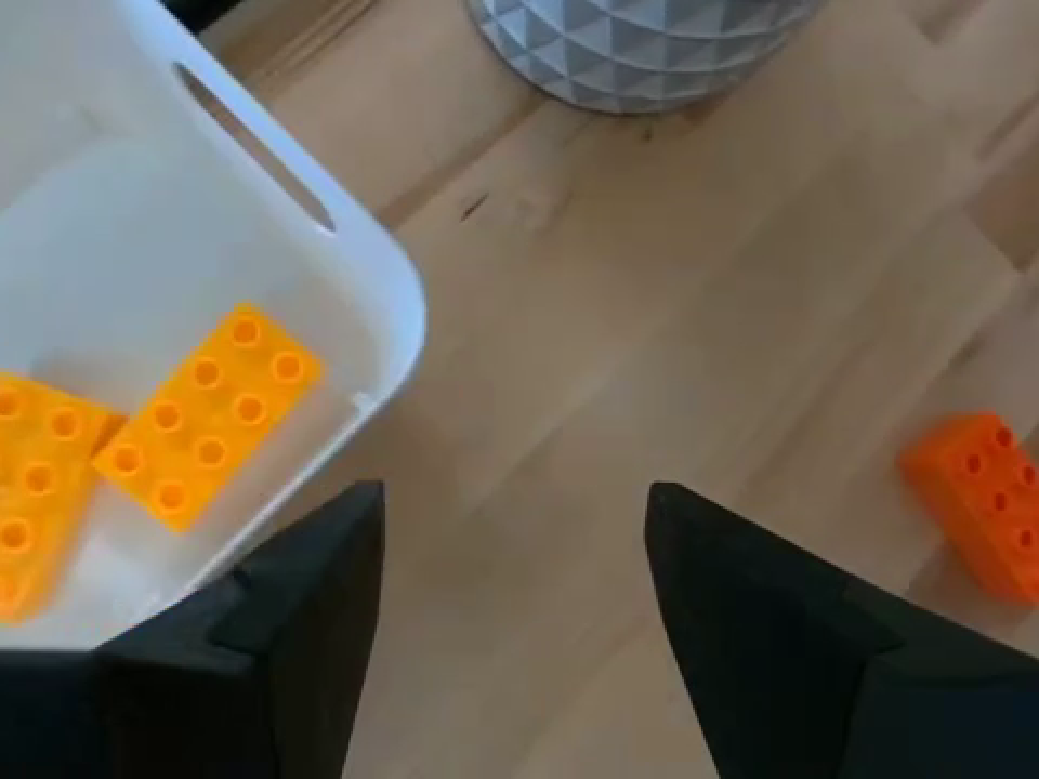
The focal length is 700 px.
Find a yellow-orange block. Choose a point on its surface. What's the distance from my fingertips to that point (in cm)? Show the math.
Where the fingertips would meet: at (528, 518), depth ≈ 11.0 cm
Yellow-orange block: at (239, 381), depth ≈ 20.4 cm
Ahead = object depth − fingertip depth = 20.4 − 11.0 = 9.4 cm
Right of the fingertips ≈ -7.5 cm
Down from the fingertips ≈ -2.3 cm
Straight-line distance = √(ahead² + right² + down²) = √(9.4² + (-7.5)² + (-2.3)²) = 12.2 cm
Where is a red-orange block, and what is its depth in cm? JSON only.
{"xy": [975, 479], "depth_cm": 24.4}
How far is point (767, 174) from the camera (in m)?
0.268
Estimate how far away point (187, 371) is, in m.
0.201
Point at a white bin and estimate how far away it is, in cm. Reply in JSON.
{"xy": [37, 223], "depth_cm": 22.0}
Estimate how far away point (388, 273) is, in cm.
16.6
